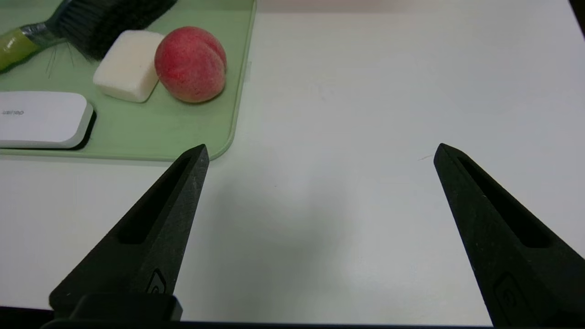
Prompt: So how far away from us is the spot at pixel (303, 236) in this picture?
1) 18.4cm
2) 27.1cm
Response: 2

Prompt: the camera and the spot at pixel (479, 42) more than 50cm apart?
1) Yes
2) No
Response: 2

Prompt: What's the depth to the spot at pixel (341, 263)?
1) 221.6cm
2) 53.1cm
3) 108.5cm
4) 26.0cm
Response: 4

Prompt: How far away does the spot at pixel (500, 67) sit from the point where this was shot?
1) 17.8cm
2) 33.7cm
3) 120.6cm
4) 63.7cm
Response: 2

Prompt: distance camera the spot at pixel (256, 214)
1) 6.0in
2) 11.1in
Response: 2

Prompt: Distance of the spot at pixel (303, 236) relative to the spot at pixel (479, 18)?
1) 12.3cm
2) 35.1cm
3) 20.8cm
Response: 2

